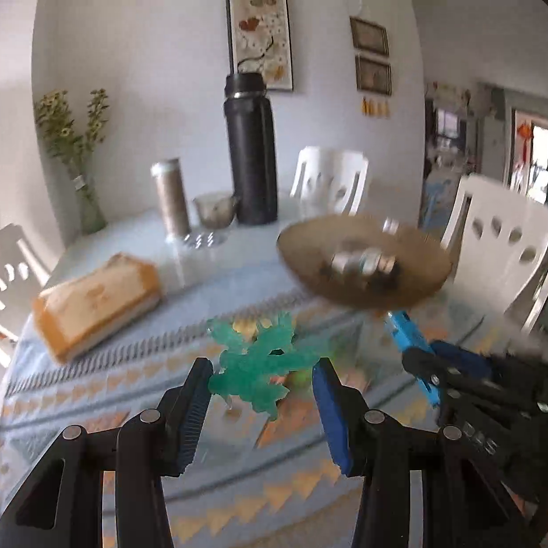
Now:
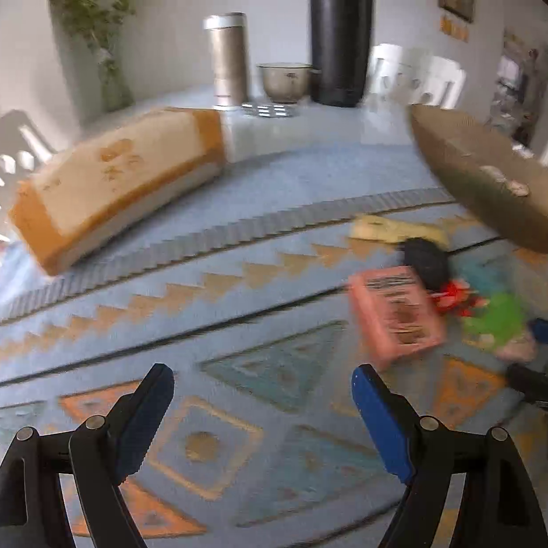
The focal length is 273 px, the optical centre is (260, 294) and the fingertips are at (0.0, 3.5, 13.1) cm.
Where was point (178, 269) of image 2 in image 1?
[132, 361]
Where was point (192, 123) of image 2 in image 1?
[138, 272]
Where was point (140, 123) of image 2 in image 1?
[108, 271]
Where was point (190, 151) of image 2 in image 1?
[137, 291]
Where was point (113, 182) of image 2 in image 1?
[96, 310]
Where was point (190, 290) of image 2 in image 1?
[139, 373]
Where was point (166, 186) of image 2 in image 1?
[126, 313]
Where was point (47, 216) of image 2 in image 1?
[59, 329]
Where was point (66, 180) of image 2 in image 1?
[69, 309]
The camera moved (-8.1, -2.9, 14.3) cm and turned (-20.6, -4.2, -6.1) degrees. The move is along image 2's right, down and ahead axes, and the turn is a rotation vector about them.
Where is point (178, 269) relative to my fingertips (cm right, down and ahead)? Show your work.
Same point in image 1: (132, 361)
Lens distortion: too large to triangulate
Depth ~ 18.5 cm
Right of the camera ~ -5.7 cm
Down from the camera ~ -1.8 cm
Offset = (right, down, depth) - fingertips = (-5.7, -1.8, 18.5) - (0.0, 3.5, 13.1) = (-5.7, -5.3, 5.4) cm
Would closing now pinch that exact spot? no
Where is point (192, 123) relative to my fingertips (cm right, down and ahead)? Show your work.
Same point in image 1: (138, 272)
Lens distortion: too large to triangulate
Depth ~ 19.0 cm
Right of the camera ~ -5.7 cm
Down from the camera ~ -14.3 cm
Offset = (right, down, depth) - fingertips = (-5.7, -14.3, 19.0) - (0.0, 3.5, 13.1) = (-5.7, -17.8, 5.9) cm
Would closing now pinch that exact spot? no
